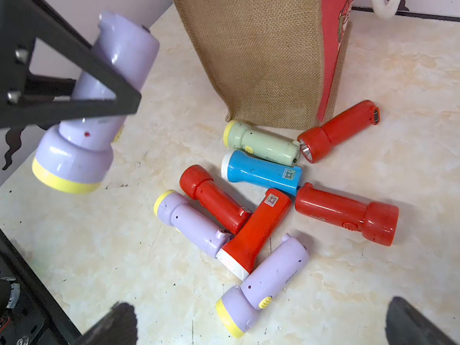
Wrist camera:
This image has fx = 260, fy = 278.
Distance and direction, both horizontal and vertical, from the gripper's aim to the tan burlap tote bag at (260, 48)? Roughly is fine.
Left by 0 in, up by 3 in
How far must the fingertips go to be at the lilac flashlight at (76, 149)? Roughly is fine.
7 in
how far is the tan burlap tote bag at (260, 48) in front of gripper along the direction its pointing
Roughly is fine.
12 in
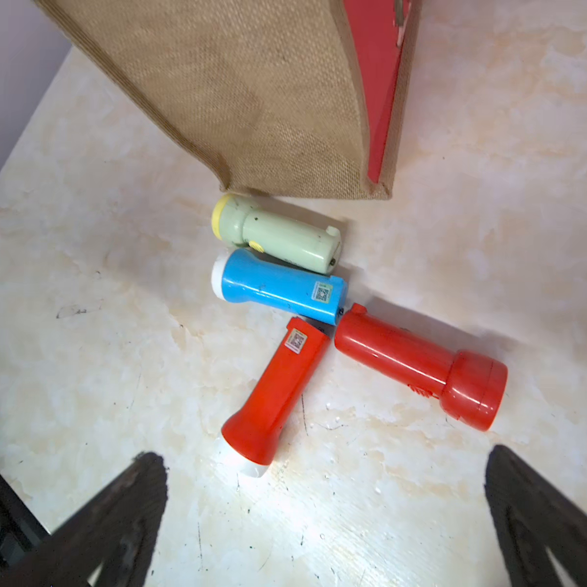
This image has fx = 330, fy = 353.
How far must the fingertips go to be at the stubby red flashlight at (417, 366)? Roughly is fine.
6 in
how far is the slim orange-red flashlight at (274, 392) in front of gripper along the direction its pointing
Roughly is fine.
5 in
